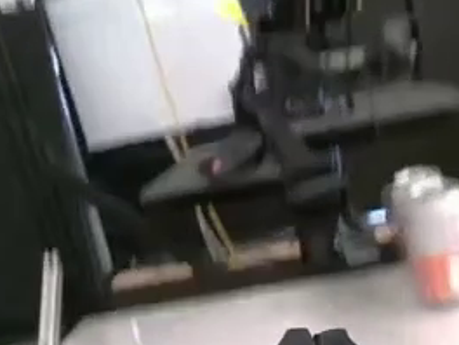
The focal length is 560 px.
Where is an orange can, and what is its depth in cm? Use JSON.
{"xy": [439, 239], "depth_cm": 61.0}
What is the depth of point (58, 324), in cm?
79.2
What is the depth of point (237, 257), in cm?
85.1
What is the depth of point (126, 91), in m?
3.029
